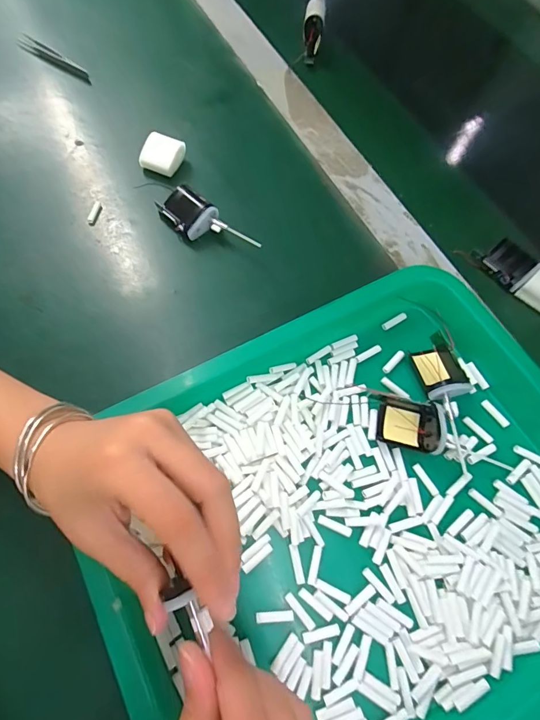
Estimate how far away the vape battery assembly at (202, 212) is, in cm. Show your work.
Edges: (181, 185), (257, 248)
True span parallel to the image plane ≈ 8.9 cm
Span in the image = √((257 - 181)² + (248 - 185)²) = 99 px
Focal length ≈ 410 px
Depth = focal length · true span / span in the image = 410 · 8.9 / 99 = 36.9 cm
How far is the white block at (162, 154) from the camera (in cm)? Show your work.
Edges: (142, 147), (182, 162)
True span parallel to the image plane ≈ 4.2 cm
Span in the image = √((182 - 142)² + (162 - 147)²) = 43 px
Depth = focal length · true span / span in the image = 410 · 4.2 / 43 = 40.0 cm
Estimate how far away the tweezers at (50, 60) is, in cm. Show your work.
Edges: (19, 40), (90, 80)
True span parallel to the image plane ≈ 9.4 cm
Span in the image = √((90 - 19)² + (80 - 40)²) = 81 px
Depth = focal length · true span / span in the image = 410 · 9.4 / 81 = 47.6 cm
